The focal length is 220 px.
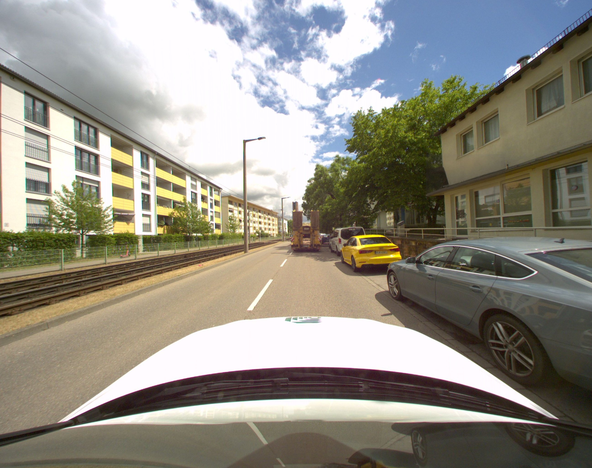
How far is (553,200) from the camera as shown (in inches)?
296

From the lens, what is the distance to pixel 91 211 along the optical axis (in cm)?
1827

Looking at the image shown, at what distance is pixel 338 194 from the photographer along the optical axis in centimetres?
2307

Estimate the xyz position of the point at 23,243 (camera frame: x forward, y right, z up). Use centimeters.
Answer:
(1407, -1759, -70)

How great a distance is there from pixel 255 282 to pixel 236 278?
1093 mm

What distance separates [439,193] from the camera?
12.6 meters

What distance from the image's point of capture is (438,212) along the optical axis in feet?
57.1

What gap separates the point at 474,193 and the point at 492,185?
0.98 metres

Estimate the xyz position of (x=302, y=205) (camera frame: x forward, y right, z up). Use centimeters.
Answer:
(5485, 49, 666)

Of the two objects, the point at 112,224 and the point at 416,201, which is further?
the point at 112,224

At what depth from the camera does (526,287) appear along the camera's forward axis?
2.17m

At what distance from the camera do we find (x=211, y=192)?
166 ft

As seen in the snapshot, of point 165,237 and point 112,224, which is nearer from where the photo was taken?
point 112,224

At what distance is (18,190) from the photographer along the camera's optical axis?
16.3 meters

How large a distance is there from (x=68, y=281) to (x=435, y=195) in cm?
1834

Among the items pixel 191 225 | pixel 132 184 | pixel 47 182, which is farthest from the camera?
pixel 191 225

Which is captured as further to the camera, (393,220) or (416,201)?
(393,220)

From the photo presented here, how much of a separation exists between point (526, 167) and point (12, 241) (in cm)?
2633

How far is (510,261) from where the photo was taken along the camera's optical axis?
2510 millimetres

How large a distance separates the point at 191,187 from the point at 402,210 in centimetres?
3647

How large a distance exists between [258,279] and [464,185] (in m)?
10.3

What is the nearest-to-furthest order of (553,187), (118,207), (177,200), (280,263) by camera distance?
(553,187) < (280,263) < (118,207) < (177,200)

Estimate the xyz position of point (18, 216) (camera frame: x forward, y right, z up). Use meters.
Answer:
(16.28, -20.71, 1.20)
